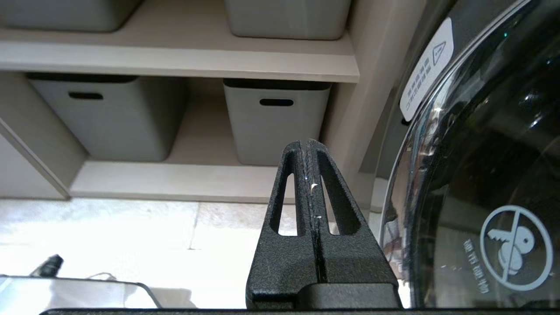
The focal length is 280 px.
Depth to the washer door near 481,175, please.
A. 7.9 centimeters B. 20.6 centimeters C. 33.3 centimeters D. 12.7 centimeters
B. 20.6 centimeters

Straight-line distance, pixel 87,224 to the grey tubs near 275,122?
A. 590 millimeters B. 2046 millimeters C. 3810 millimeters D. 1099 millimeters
A. 590 millimeters

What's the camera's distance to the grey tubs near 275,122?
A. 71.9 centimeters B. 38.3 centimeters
A. 71.9 centimeters

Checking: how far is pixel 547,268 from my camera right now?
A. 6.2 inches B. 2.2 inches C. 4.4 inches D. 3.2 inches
A. 6.2 inches

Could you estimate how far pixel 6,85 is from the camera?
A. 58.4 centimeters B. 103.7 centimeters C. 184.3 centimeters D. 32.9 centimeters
A. 58.4 centimeters

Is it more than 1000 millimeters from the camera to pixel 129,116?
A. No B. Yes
A. No

